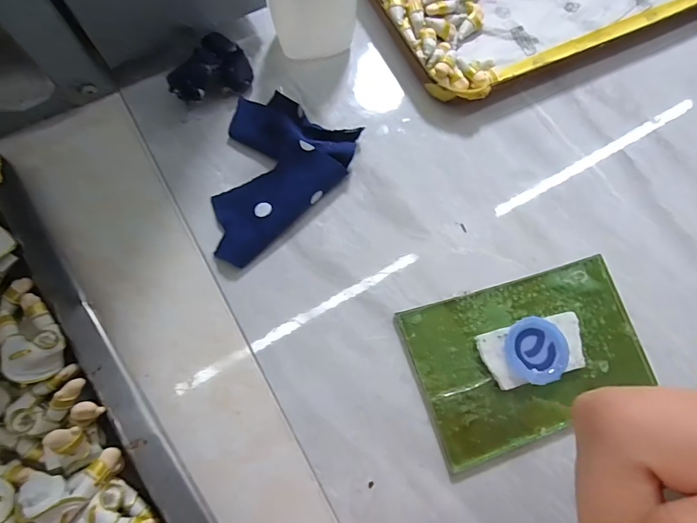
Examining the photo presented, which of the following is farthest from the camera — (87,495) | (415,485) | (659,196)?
(659,196)

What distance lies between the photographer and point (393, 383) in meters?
0.173

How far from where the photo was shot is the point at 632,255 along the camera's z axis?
0.194 meters

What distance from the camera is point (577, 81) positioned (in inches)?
8.76

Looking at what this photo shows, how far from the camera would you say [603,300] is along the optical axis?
0.601 feet

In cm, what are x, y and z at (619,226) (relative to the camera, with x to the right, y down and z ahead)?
(14.0, -1.8, 19.9)

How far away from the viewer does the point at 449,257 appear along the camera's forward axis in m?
0.190

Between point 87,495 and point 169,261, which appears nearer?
point 87,495

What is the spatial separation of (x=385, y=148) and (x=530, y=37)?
111 mm

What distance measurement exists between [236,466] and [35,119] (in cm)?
18.9

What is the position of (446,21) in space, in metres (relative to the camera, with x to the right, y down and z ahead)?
(0.054, -0.134, 0.216)

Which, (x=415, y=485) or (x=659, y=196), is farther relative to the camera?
(x=659, y=196)

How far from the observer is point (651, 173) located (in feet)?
0.693

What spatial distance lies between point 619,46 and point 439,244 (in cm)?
17.0

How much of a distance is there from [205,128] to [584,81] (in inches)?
8.42

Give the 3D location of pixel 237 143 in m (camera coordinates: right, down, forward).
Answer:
(-0.057, -0.061, 0.200)

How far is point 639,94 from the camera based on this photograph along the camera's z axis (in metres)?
0.222

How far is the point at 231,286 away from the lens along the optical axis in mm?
180

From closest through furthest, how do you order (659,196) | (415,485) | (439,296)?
(415,485), (439,296), (659,196)

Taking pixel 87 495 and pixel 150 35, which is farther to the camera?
pixel 150 35

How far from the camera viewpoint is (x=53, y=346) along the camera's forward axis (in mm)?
146
